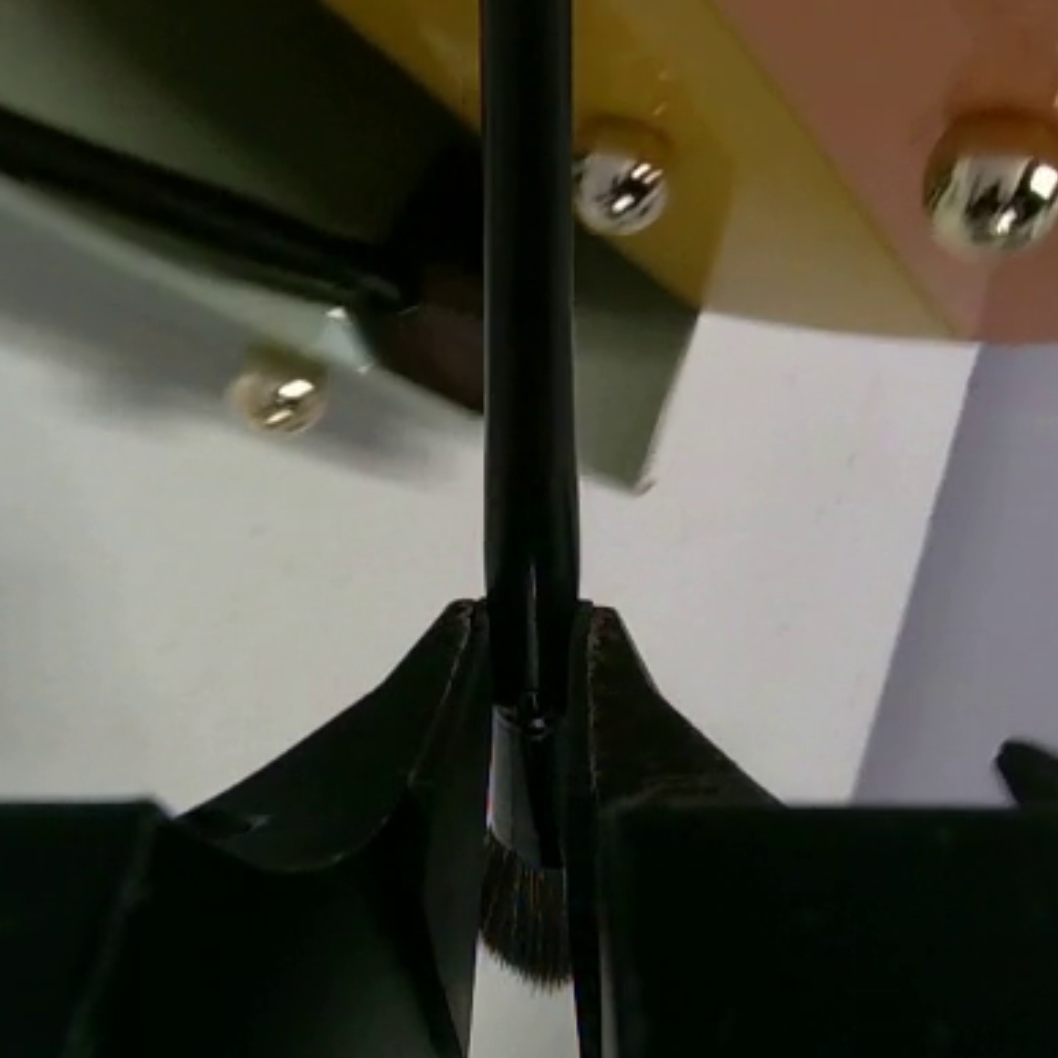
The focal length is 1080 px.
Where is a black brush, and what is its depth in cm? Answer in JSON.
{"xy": [529, 496], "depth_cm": 13.5}
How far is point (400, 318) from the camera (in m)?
0.30
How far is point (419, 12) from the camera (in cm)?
18.7
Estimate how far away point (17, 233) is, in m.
0.26
